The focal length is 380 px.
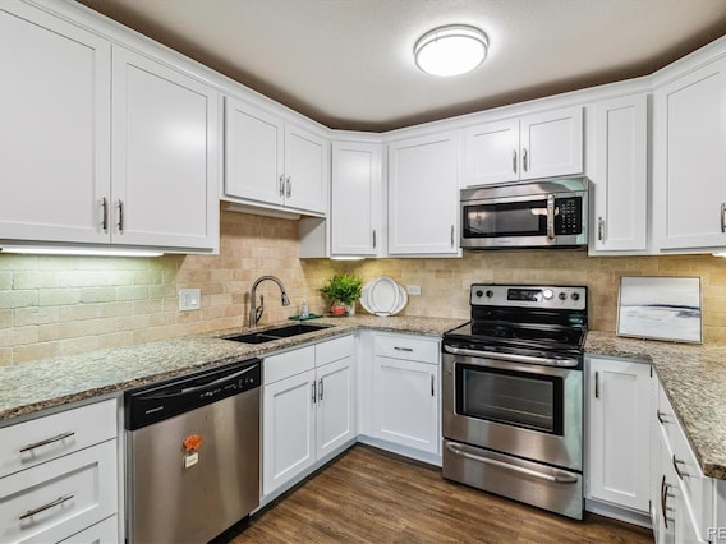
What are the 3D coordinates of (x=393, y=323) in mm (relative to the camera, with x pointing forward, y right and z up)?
(2746, 224, -378)

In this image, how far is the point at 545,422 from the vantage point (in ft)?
6.70

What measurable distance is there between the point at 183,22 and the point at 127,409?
1.69 metres

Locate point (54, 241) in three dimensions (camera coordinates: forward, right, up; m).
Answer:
(1.52, -1.19, 0.12)

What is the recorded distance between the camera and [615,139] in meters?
2.11

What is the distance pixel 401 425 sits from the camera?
8.51 feet

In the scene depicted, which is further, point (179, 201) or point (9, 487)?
point (179, 201)

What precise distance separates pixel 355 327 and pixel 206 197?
1277 millimetres

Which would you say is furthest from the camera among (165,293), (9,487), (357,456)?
(357,456)

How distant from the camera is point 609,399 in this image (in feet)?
6.27

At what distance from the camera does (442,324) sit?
269 centimetres

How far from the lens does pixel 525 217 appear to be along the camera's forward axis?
233 cm

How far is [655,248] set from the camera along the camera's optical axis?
2.00 meters

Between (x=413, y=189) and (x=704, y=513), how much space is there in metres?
2.34

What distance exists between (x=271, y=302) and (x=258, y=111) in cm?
131

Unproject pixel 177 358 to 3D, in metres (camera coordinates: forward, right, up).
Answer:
(1.78, -0.85, -0.40)

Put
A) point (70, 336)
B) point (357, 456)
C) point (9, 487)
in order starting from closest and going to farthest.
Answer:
point (9, 487) → point (70, 336) → point (357, 456)

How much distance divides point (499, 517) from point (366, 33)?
2567mm

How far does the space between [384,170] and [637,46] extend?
1686 millimetres

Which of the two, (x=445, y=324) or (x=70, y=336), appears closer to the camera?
(x=70, y=336)

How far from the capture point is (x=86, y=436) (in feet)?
4.47

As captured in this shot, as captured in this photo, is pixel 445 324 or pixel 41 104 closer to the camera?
pixel 41 104

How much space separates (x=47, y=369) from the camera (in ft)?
5.22
